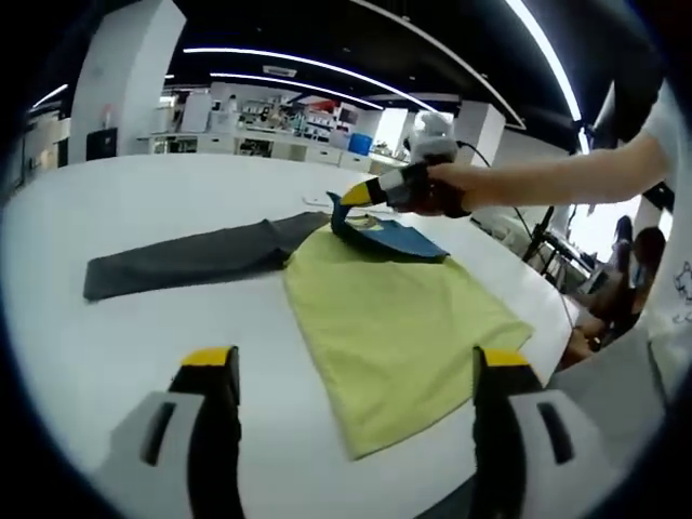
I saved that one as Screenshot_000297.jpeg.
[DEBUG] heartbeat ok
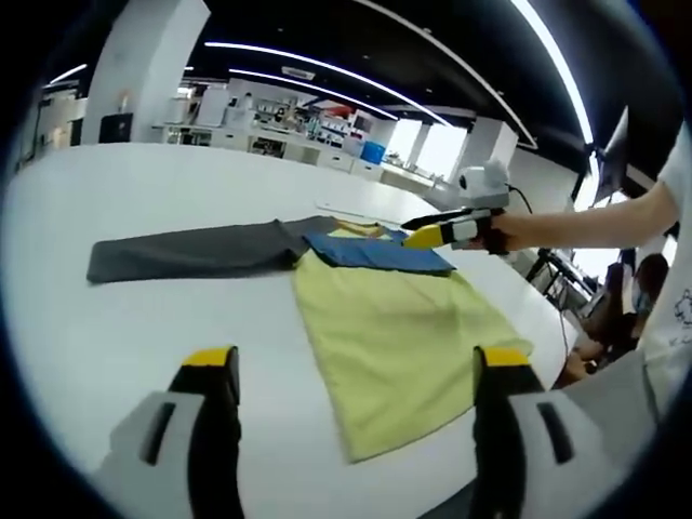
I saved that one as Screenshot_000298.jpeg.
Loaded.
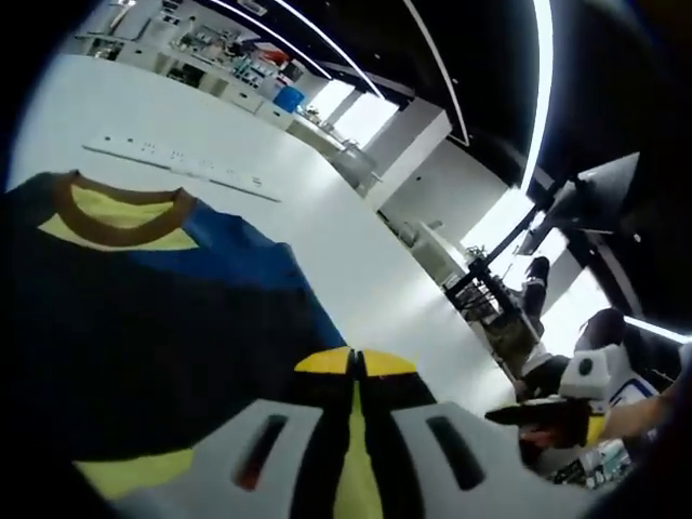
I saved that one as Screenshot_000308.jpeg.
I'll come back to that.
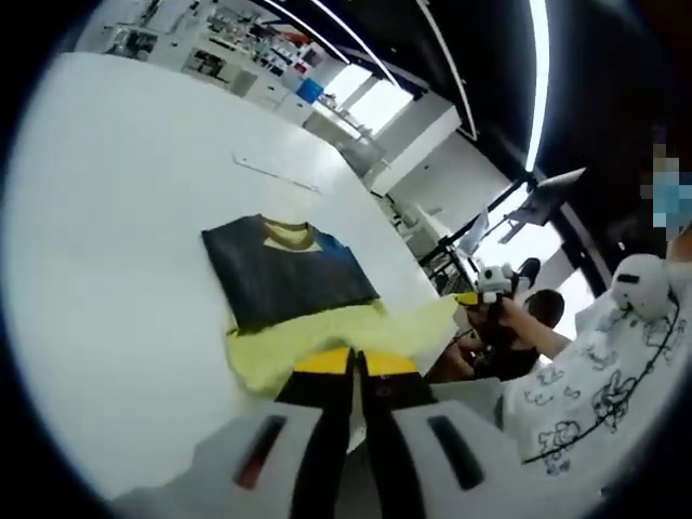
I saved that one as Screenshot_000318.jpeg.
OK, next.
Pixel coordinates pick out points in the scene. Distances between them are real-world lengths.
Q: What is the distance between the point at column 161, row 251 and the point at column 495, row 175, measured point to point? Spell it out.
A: two hundred eighteen inches
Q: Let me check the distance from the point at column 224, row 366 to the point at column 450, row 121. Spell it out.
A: two hundred two inches
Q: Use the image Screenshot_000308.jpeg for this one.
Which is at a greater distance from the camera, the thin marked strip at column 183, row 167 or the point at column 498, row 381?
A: the point at column 498, row 381
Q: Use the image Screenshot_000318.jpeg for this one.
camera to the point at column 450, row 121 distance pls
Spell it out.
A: one hundred fifty-two inches
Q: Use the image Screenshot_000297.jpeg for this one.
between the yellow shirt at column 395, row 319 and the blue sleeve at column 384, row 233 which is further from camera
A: the blue sleeve
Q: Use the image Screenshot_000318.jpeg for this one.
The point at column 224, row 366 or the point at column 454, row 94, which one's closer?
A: the point at column 224, row 366
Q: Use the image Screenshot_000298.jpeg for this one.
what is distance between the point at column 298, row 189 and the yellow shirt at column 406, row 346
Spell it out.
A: twenty-one inches
